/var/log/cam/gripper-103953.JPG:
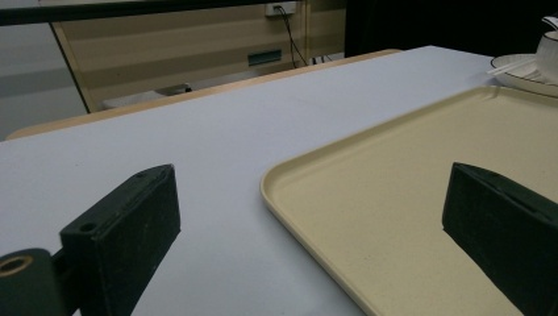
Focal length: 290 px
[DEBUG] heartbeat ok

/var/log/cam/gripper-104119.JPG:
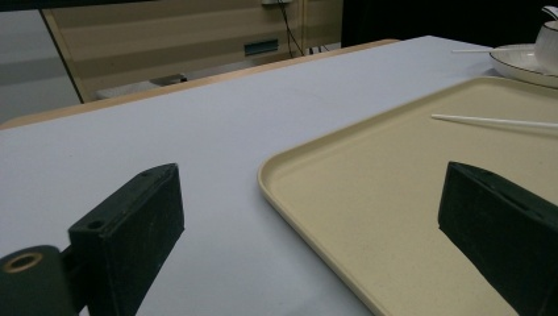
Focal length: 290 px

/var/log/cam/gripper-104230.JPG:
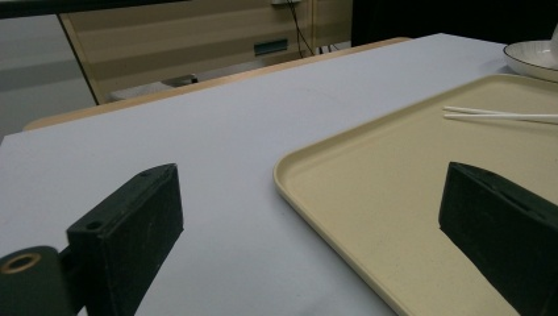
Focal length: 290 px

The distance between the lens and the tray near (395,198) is 213 mm.
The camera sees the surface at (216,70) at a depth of 1407 mm.
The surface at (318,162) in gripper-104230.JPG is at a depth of 253 mm.
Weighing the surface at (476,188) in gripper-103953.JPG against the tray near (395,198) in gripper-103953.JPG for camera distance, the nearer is the surface at (476,188) in gripper-103953.JPG.
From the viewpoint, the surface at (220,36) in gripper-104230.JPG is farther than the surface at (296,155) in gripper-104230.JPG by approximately 1084 mm.
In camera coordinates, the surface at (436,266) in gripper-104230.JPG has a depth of 164 mm.
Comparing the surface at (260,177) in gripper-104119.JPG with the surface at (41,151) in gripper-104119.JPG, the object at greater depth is the surface at (41,151) in gripper-104119.JPG.
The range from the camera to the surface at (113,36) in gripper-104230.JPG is 1115 mm.
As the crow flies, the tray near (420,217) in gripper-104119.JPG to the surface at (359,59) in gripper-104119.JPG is 380 mm.
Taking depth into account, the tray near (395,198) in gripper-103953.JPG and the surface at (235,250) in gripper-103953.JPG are 126 mm apart.
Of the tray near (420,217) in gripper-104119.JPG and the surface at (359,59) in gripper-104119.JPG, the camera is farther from the surface at (359,59) in gripper-104119.JPG.
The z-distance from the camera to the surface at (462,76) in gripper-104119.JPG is 419 mm.
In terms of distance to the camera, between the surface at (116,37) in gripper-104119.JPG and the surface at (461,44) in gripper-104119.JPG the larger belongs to the surface at (116,37) in gripper-104119.JPG.
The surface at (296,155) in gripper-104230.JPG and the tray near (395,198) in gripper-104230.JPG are 87 mm apart.
